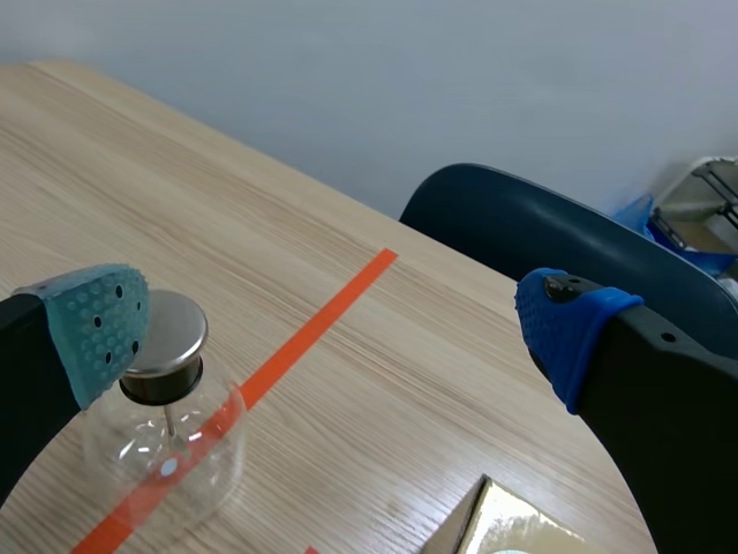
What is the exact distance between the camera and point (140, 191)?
1.704 feet

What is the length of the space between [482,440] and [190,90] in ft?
2.61

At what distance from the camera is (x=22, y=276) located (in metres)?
0.40

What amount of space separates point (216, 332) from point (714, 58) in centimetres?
179.6

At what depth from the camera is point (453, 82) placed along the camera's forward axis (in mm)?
1095

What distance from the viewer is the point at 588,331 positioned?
8.7 cm

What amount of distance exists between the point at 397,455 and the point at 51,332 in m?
0.31

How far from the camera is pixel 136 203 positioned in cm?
50.1

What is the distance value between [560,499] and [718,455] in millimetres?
345

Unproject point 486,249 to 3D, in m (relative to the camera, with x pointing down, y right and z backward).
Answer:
(-0.032, 0.145, -0.597)

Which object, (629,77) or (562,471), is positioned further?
(629,77)

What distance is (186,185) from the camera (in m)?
0.55

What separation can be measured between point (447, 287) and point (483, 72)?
813mm

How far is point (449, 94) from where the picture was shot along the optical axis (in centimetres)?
111.0

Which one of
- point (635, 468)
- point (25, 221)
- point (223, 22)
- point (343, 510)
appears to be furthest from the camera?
point (223, 22)

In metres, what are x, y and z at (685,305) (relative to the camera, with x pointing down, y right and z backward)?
(0.037, 0.366, -0.528)

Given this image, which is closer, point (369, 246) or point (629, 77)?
point (369, 246)

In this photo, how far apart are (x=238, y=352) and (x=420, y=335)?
17.4cm

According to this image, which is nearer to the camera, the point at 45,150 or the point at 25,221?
the point at 25,221

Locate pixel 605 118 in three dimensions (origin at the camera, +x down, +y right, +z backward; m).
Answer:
(-0.499, 0.738, -1.435)

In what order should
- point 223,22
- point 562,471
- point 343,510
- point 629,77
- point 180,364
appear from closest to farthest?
point 180,364
point 343,510
point 562,471
point 223,22
point 629,77

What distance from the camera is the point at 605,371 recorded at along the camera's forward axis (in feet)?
0.28

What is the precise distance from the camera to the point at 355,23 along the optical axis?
896 mm
